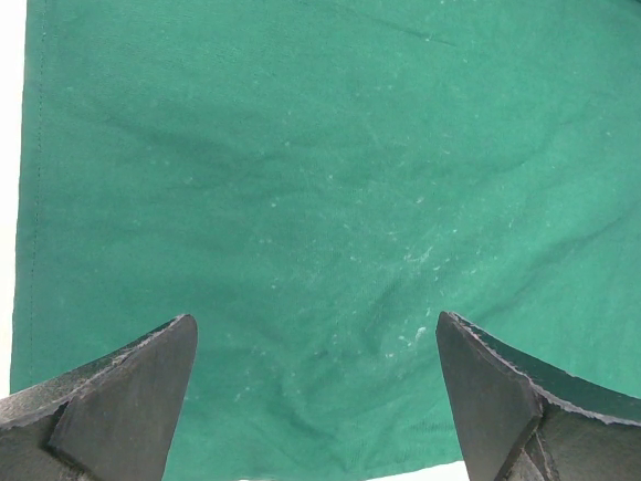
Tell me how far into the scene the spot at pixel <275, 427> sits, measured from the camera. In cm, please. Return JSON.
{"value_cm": 26.9}
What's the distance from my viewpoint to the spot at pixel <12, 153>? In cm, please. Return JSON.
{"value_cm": 20.6}
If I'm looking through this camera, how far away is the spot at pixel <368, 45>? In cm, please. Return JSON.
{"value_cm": 25.1}
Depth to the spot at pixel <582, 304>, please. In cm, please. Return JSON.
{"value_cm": 34.2}
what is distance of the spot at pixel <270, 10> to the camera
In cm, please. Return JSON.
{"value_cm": 23.1}
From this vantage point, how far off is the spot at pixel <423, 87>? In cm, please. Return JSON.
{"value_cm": 26.6}
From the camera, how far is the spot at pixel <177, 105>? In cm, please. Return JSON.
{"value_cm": 22.5}
